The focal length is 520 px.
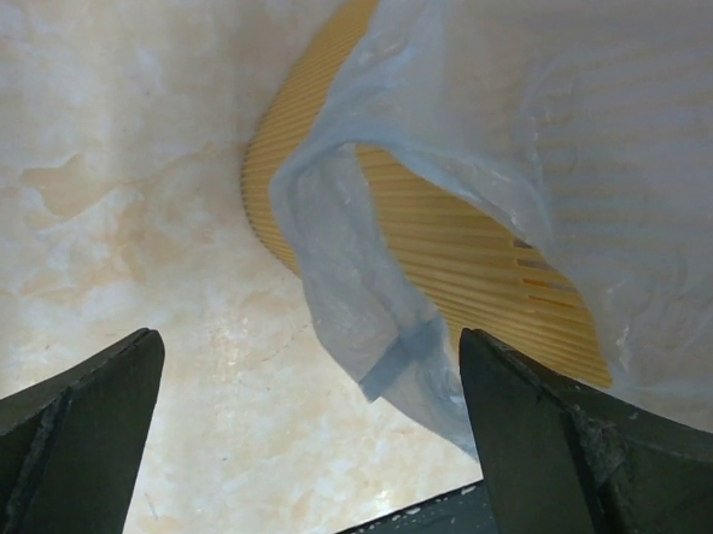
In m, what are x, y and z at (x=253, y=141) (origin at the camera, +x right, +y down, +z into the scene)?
(-0.061, -0.074, 0.304)

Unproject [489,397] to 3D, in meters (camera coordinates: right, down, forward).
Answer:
(0.030, 0.030, 0.124)

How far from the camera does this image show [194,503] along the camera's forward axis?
30.9 cm

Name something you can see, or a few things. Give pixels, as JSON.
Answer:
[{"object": "bin", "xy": [466, 254]}]

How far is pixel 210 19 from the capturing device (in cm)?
28.5

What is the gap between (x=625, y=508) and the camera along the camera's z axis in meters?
0.073

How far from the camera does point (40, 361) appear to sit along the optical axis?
0.819 ft

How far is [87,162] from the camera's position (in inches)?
10.00

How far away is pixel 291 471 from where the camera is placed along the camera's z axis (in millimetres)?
350

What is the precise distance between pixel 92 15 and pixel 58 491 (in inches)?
9.73

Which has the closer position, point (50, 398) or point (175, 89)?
point (50, 398)

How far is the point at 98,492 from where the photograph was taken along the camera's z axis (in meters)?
0.099

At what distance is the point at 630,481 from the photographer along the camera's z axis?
0.071 metres

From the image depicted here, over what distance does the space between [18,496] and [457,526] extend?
17.63 inches

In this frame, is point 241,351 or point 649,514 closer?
point 649,514

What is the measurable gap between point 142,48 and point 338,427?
271 mm

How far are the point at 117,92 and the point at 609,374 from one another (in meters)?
0.253

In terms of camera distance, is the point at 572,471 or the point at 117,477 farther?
the point at 117,477
